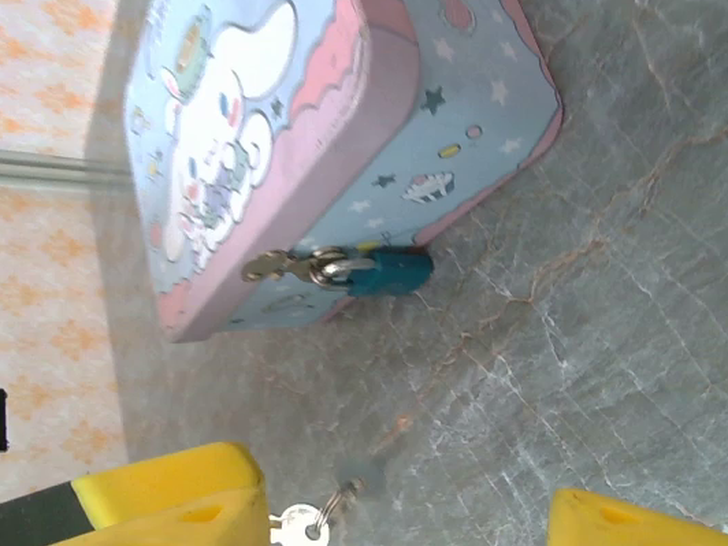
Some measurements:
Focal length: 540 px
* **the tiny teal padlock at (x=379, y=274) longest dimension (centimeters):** 4
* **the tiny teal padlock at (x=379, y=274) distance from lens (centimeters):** 19
